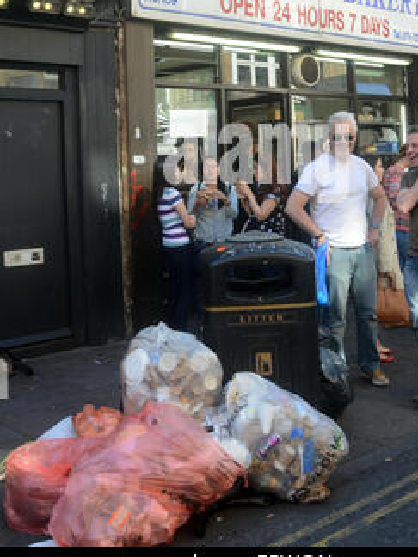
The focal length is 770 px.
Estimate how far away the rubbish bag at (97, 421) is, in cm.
393.8
